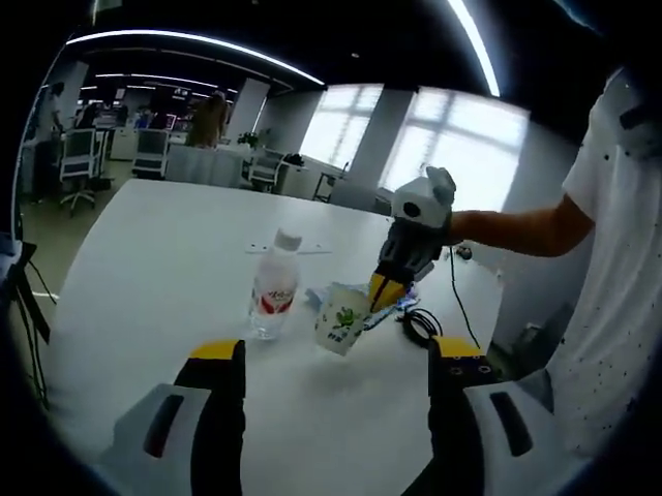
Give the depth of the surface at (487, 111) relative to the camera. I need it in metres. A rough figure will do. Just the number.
1.85
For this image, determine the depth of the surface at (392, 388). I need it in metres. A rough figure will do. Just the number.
0.29
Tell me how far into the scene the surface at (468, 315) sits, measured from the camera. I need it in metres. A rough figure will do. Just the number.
0.64
